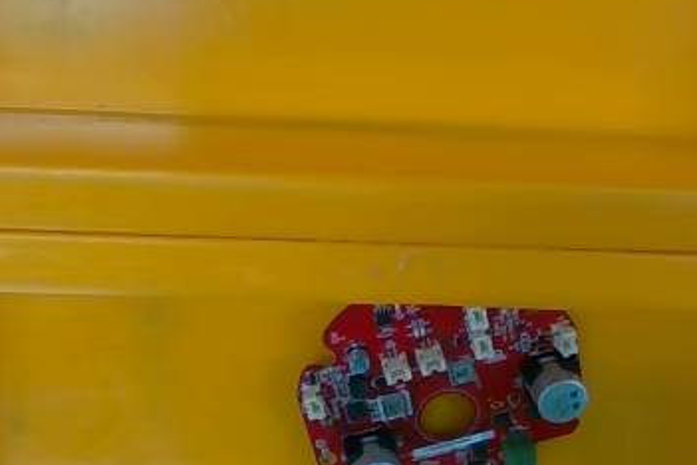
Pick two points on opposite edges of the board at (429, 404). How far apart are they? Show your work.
True span ≈ 8.9 cm
Edges: (300, 404), (586, 404)
Span in pixels = 586 - 300 = 286 px
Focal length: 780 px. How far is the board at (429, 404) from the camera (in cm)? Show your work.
Distance from the camera = focal length * true span / span in pixels = 780 * 8.9 / 286 = 24.3 cm
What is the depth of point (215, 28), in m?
0.226
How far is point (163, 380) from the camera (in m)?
0.258
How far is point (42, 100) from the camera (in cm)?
23.0
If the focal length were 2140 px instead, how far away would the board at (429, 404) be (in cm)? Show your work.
Distance from the camera = focal length * true span / span in pixels = 2140 * 8.9 / 286 = 66.6 cm
